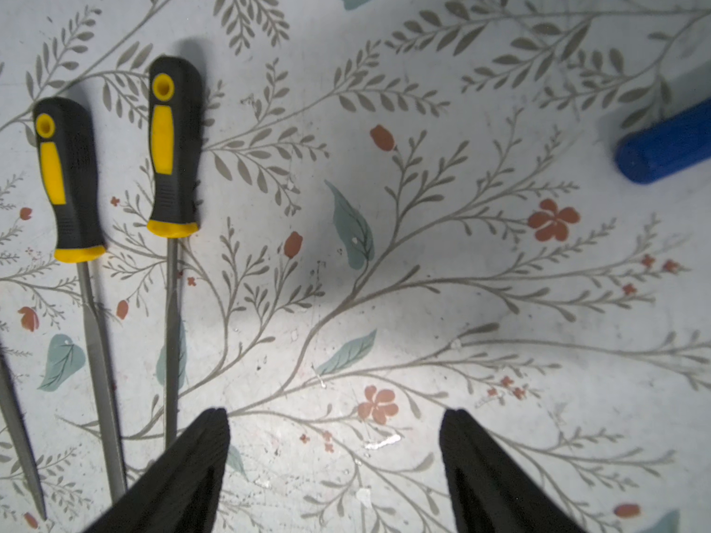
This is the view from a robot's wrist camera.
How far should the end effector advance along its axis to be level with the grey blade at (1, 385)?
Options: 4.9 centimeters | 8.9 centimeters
4.9 centimeters
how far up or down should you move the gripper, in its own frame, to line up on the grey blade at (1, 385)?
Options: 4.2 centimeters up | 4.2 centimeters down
4.2 centimeters down
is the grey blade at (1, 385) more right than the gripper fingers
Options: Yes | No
No
